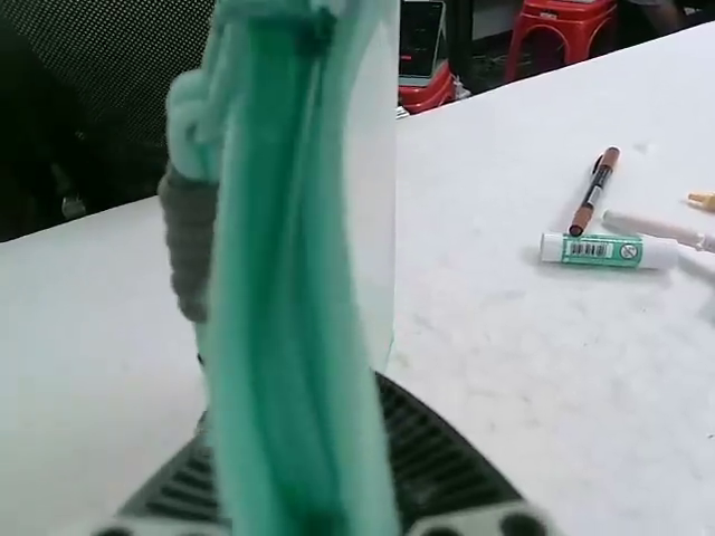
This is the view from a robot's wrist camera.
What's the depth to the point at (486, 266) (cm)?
33.8 cm

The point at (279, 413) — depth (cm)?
8.9 cm

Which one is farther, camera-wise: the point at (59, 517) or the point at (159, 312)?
the point at (159, 312)

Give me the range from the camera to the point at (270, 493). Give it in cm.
8.6 cm

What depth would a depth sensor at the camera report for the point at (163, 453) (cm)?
27.1 cm

